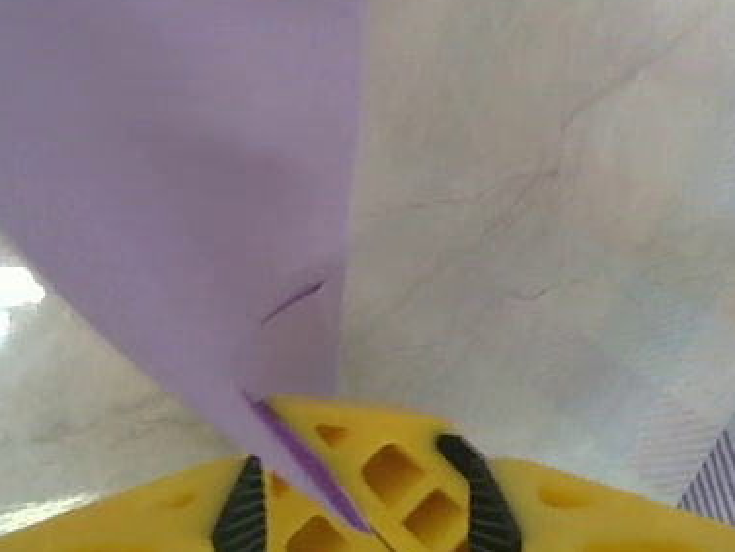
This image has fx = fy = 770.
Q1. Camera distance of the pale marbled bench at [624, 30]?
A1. 22.6 cm.

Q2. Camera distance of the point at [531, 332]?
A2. 29.0 cm.

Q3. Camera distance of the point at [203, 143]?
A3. 14.3 cm.

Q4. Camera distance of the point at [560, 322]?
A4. 30.4 cm.

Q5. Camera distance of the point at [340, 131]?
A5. 16.6 cm.

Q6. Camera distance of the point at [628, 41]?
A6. 23.0 cm.

